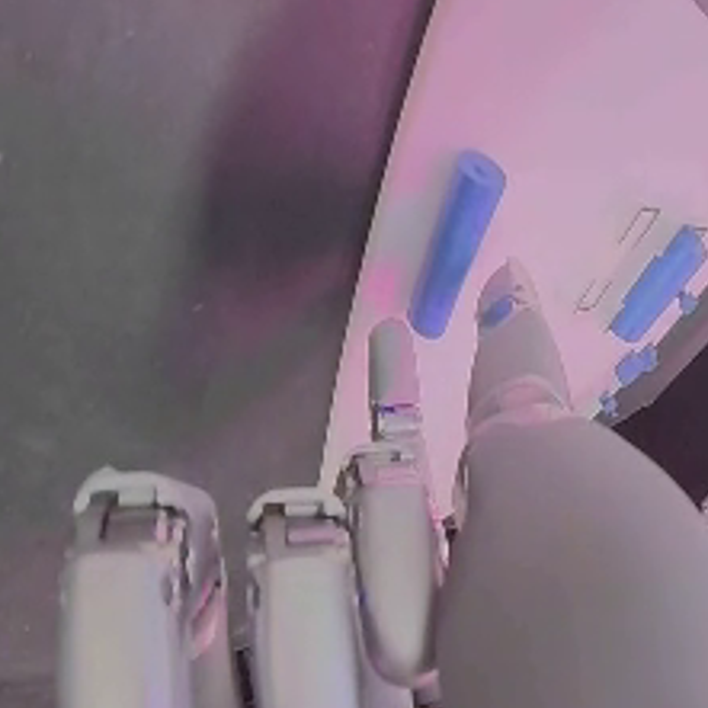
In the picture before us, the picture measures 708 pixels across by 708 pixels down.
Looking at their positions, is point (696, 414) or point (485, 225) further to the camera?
point (696, 414)

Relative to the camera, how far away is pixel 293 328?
13.7 centimetres

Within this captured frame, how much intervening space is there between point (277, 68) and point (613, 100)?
0.11 meters

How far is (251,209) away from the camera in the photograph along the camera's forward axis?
0.10m

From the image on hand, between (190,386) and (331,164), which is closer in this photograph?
(331,164)

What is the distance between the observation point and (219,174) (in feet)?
0.30

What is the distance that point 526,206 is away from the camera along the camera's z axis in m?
0.14

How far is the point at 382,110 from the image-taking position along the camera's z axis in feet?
0.33

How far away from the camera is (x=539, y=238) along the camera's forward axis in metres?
0.16

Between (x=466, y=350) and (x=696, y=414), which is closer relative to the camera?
(x=466, y=350)

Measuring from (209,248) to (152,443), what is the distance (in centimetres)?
6.0

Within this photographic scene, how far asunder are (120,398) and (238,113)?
6.9cm

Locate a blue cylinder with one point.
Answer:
[456, 241]

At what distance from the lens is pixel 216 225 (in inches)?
3.93

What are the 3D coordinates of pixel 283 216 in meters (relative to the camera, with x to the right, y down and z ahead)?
(-0.018, -0.027, 0.108)

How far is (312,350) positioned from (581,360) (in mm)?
212

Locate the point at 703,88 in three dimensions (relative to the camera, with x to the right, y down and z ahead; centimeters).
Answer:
(13.0, -9.6, 12.7)

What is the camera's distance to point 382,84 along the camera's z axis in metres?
0.10

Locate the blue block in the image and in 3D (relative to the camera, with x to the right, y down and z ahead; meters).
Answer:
(664, 277), at (0.150, -0.037, 0.177)
